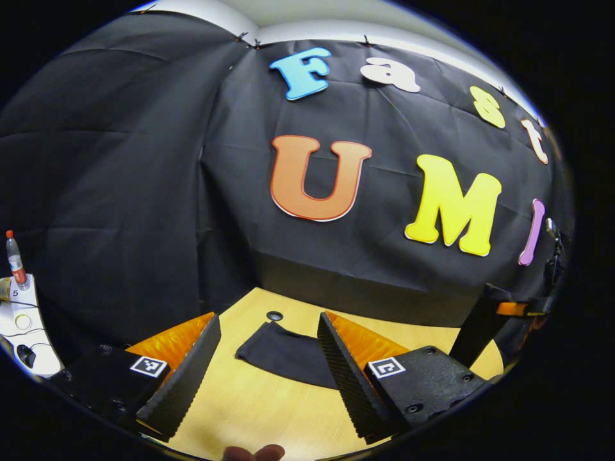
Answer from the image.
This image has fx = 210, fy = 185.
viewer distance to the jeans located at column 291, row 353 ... 15.5 in
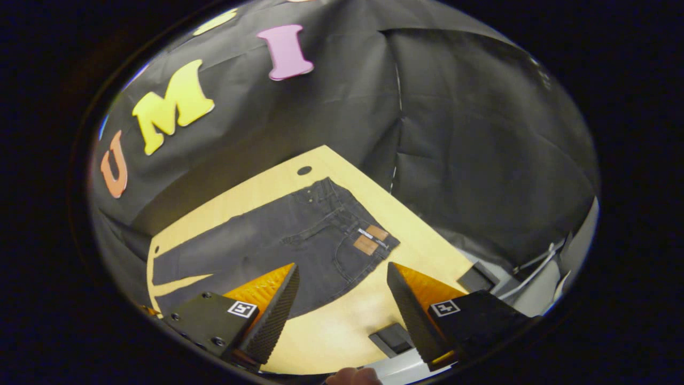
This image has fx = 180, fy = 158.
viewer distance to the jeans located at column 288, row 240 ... 13.7 in
